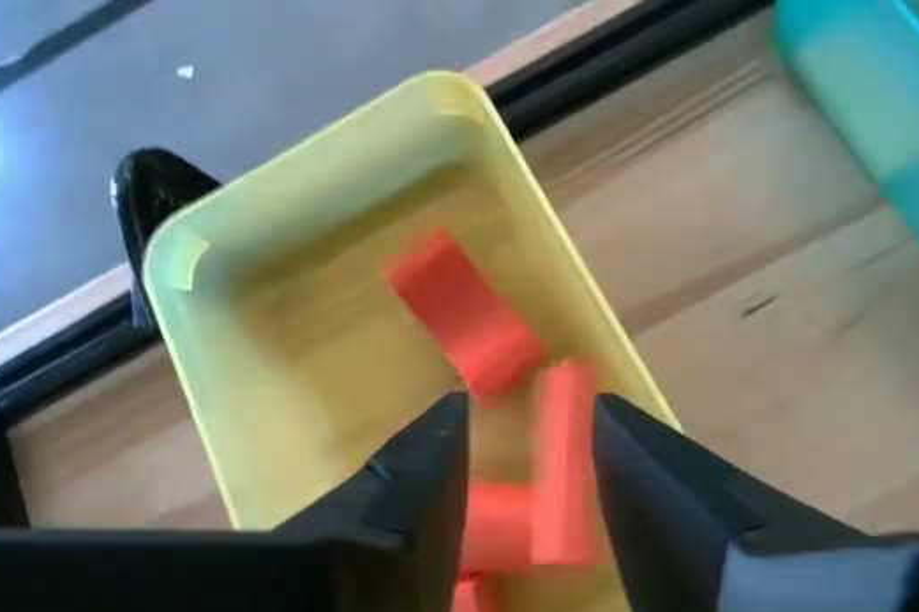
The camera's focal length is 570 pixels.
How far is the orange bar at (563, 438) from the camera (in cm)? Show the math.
Actual span ~ 6.8 cm
Endpoints: (562, 563), (564, 360)
Span in pixels = sqrt((564 - 562)**2 + (563 - 360)**2) = 203 px
Depth = focal length * actual span / span in pixels = 570 * 6.8 / 203 = 19.1 cm
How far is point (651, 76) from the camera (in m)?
0.242
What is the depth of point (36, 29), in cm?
134.3
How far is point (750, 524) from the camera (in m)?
0.061
